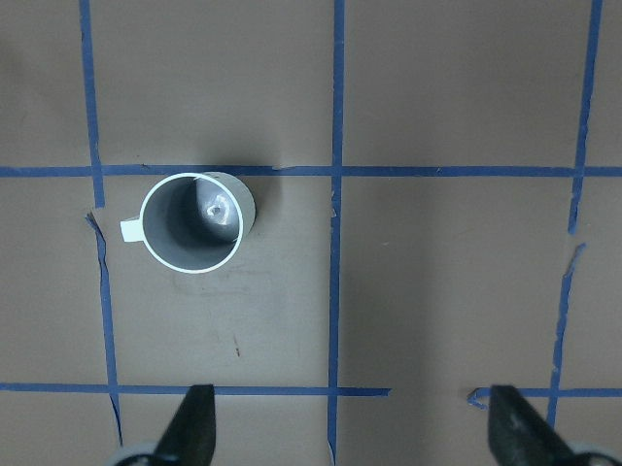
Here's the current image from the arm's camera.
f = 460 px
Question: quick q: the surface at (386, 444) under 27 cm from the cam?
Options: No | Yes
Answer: No

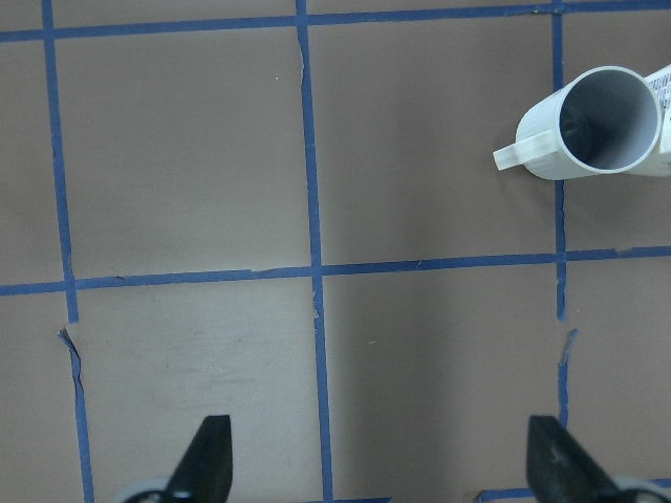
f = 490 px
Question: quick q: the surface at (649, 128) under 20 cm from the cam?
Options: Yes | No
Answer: No

